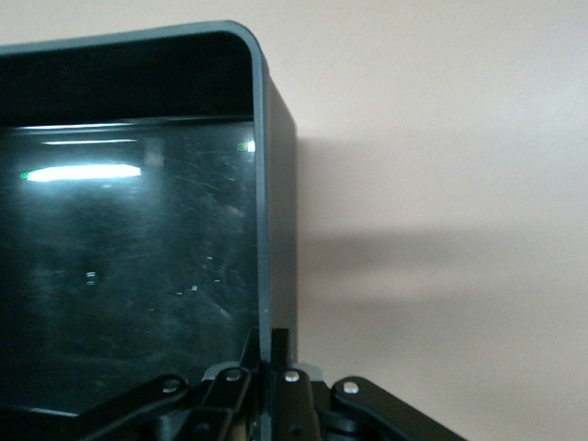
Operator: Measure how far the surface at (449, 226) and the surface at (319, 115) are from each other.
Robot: About 138 millimetres
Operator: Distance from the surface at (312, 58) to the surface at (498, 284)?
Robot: About 236 millimetres
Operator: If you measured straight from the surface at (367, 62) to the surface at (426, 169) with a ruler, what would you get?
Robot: About 96 millimetres
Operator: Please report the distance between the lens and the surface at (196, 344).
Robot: About 254 millimetres
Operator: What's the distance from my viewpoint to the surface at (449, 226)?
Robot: About 287 millimetres
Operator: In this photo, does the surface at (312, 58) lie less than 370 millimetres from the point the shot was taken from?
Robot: Yes
